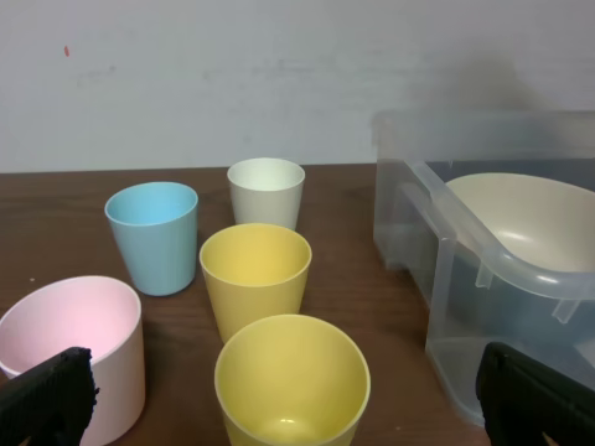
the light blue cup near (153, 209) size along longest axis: 10.0 cm
